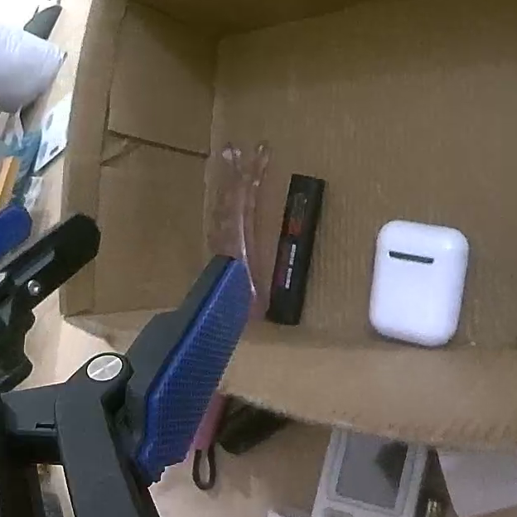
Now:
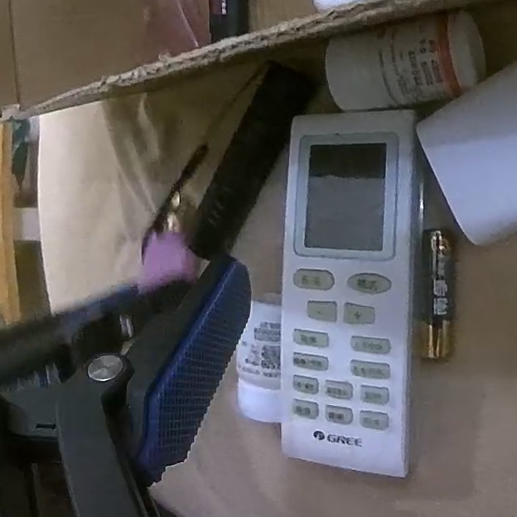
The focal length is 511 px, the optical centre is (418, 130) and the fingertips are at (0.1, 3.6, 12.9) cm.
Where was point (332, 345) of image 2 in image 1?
out of view
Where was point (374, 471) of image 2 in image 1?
out of view
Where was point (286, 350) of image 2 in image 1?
out of view
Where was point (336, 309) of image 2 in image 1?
out of view
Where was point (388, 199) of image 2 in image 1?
[404, 478]
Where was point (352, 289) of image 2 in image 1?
out of view
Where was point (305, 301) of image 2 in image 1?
out of view
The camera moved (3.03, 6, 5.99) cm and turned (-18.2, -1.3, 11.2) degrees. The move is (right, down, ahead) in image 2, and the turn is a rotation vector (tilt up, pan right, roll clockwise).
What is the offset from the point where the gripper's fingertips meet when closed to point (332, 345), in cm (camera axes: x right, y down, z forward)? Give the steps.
Match in image 1: out of view, so can't triangulate
Depth ~ 14.8 cm
Right of the camera ~ -2.7 cm
Down from the camera ~ 6.7 cm
From the fingertips = (right, down, depth) - fingertips = (-2.7, 6.7, 14.8) - (0.1, 3.6, 12.9) = (-2.8, 3.1, 1.9) cm
Between the fingers? no
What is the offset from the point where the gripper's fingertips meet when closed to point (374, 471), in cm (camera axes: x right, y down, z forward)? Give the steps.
Match in image 1: out of view, so can't triangulate
Depth ~ 13.6 cm
Right of the camera ~ -1.4 cm
Down from the camera ~ 10.9 cm
From the fingertips = (right, down, depth) - fingertips = (-1.4, 10.9, 13.6) - (0.1, 3.6, 12.9) = (-1.5, 7.3, 0.7) cm
Between the fingers? no
